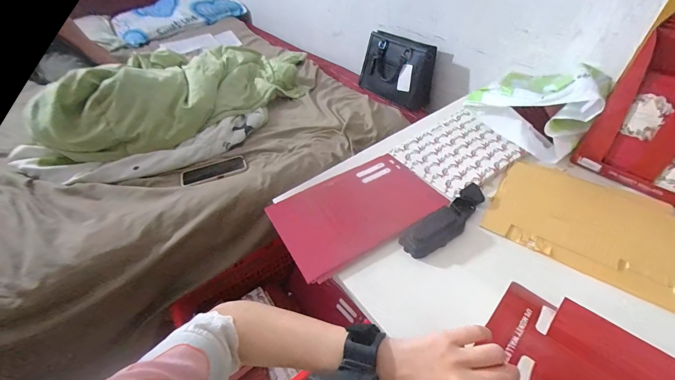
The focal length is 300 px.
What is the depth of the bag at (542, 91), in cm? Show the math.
Edges: (473, 90), (565, 156)
Physical span ≈ 24.2 cm
Apparent span = √((565 - 473)² + (156 - 90)²) = 113 px
Distance = focal length · physical span / apparent span = 300 · 24.2 / 113 = 64.2 cm
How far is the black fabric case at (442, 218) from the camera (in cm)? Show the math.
Edges: (404, 250), (484, 195)
Physical span ≈ 16.1 cm
Apparent span = √((484 - 404)² + (250 - 195)²) = 97 px
Distance = focal length · physical span / apparent span = 300 · 16.1 / 97 = 49.8 cm
